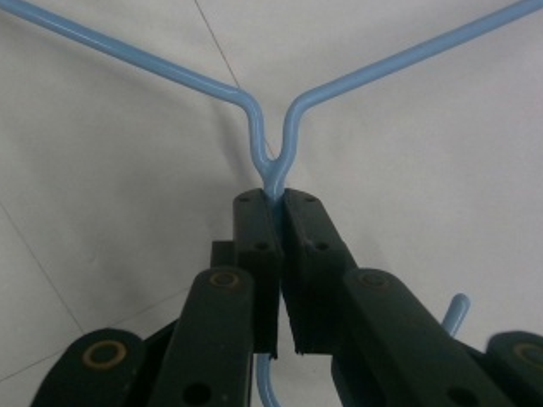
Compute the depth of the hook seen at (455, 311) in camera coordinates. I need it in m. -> 0.146 meters from the camera.
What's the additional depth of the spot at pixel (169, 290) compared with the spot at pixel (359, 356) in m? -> Depth difference is 0.069 meters.
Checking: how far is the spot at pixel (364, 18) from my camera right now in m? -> Estimated at 0.124 meters.
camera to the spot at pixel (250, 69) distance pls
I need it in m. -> 0.123 meters.
